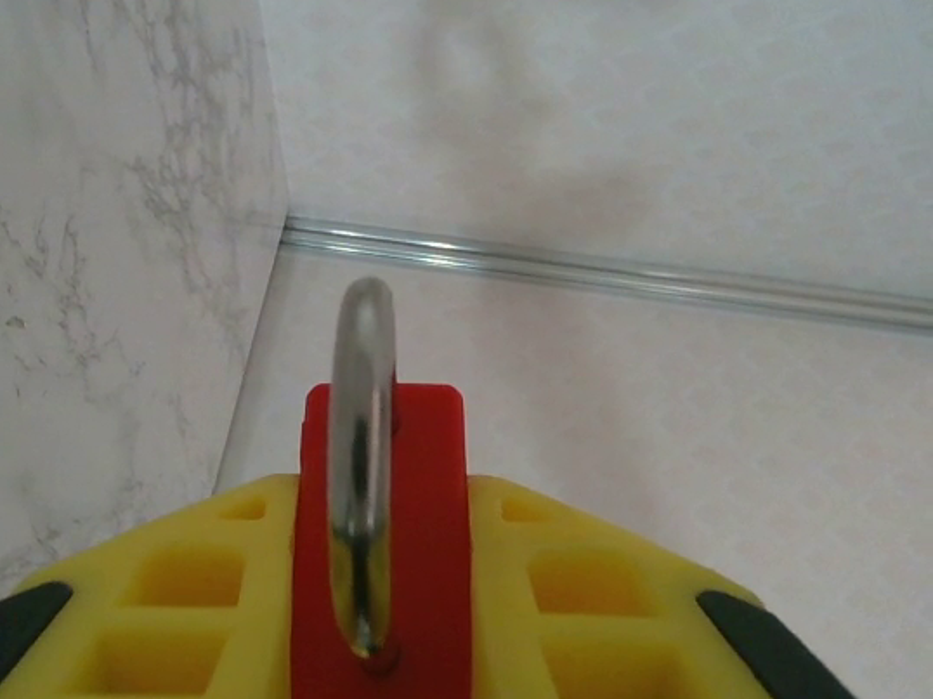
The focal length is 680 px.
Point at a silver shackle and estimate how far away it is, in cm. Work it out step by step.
Location: (365, 375)
Edge pixels: (357, 654), (363, 280)
Span in pixels = sqrt((363 - 357)**2 + (654 - 280)**2) = 374 px
True span ~ 3.9 cm
Depth = focal length * true span / span in pixels = 680 * 3.9 / 374 = 7.1 cm
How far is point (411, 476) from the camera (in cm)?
8.2
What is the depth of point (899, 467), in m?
0.756
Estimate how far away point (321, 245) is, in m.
0.877
